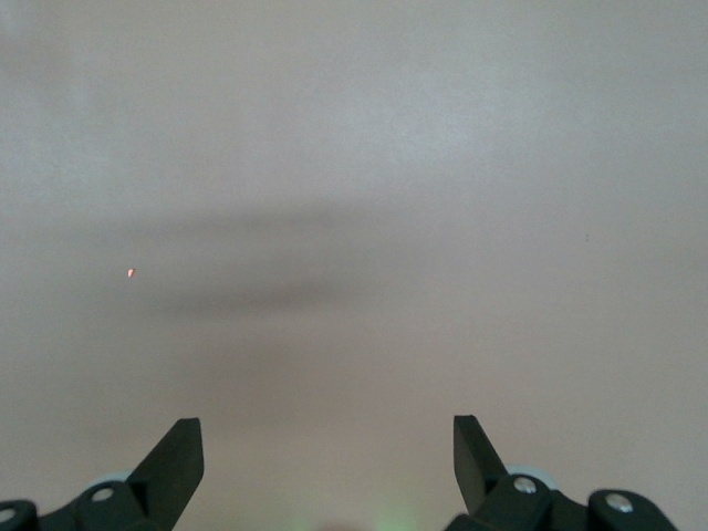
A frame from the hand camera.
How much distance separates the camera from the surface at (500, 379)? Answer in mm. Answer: roughly 646 mm
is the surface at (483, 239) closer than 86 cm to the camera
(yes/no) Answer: yes
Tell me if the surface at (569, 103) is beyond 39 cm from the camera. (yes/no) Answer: yes
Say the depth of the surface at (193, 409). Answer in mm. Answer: roughly 667 mm
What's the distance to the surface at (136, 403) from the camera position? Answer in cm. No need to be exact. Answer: roughly 67 cm
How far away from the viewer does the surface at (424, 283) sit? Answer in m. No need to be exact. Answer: roughly 0.61 m
